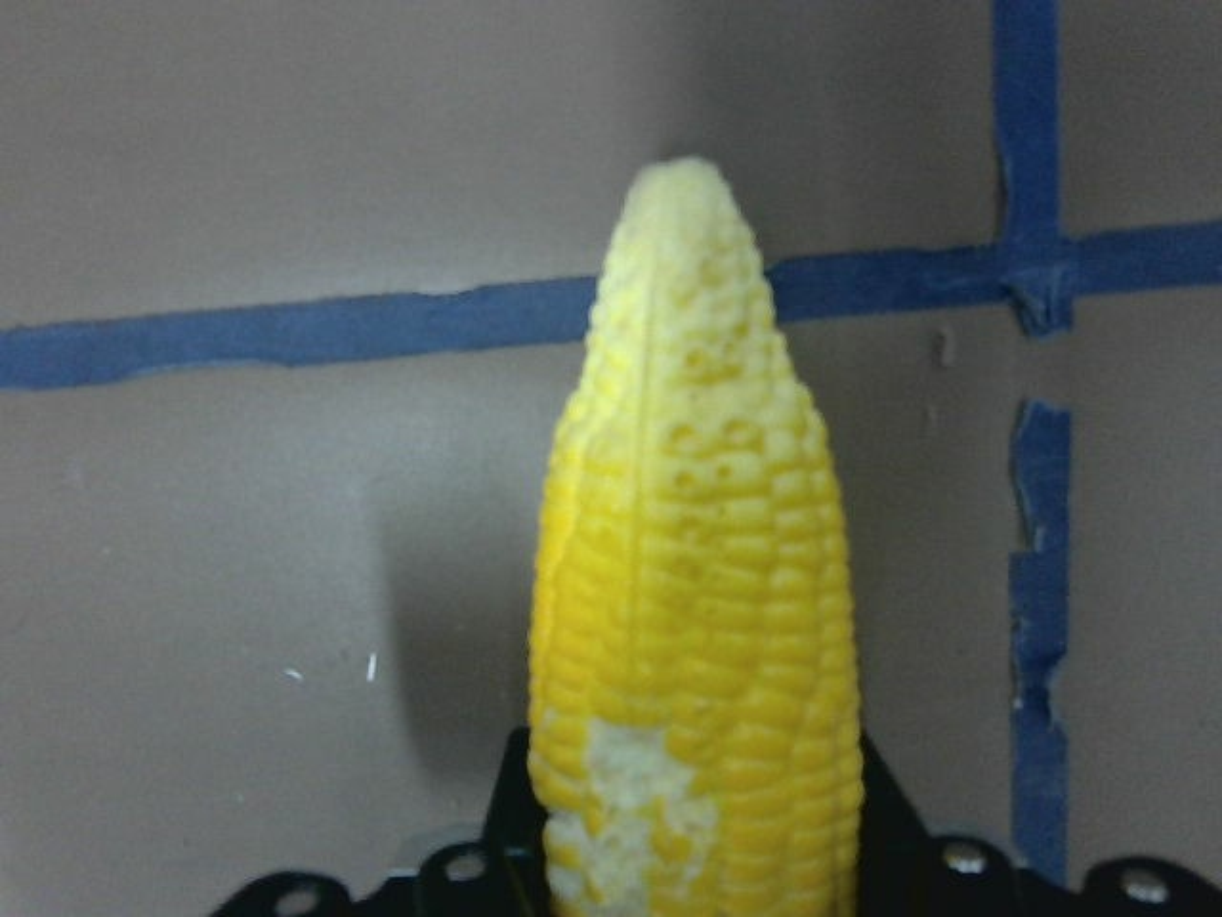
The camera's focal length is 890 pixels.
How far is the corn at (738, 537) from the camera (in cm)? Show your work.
Real span ≈ 4.1 cm
Opposite edges: (539, 537), (846, 537)
Apparent span = 846 − 539 = 307 px
Distance = focal length × real span / apparent span = 890 × 4.1 / 307 = 11.9 cm
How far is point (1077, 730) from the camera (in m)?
0.167
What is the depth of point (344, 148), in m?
0.142
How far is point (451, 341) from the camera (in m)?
0.152
